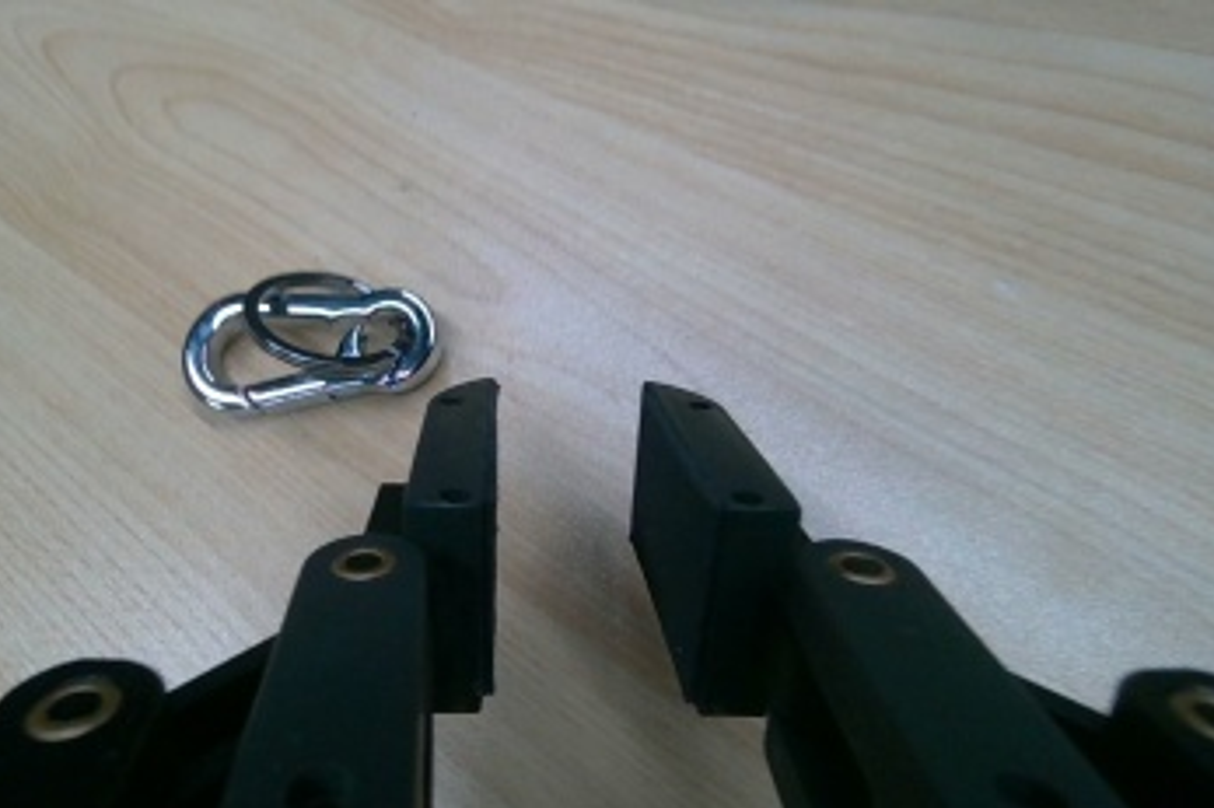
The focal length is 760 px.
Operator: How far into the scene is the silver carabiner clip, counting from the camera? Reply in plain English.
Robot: The silver carabiner clip has a depth from the camera of 14.1 centimetres.
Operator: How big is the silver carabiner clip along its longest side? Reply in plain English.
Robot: The estimate for the length of the silver carabiner clip is 4.7 centimetres.
